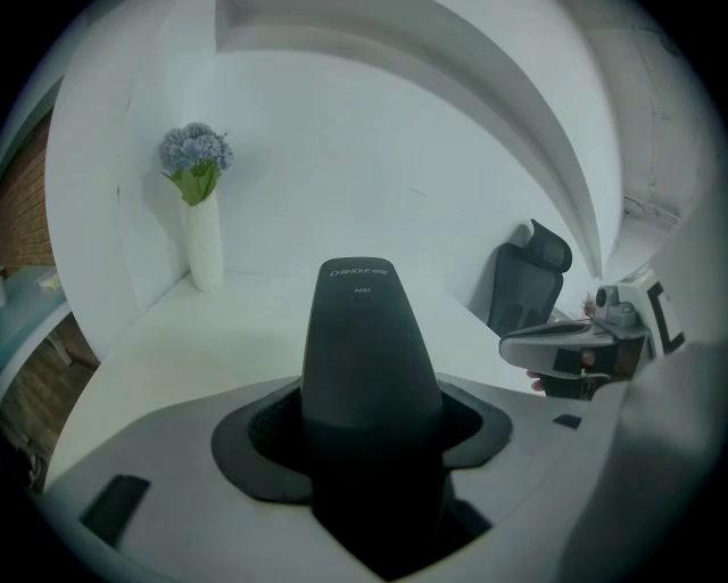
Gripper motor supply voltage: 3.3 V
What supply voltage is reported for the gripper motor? The gripper motor supply voltage is 3.3 V.
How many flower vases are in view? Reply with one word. One
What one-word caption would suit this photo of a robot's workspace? Tabletop
I want to know how far the spot @ (371, 364) is from the camera. Measure in centimeters. Along the camera's viewing axis, the spot @ (371, 364) is 7.9cm out.
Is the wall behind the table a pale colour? Yes, it's pale.
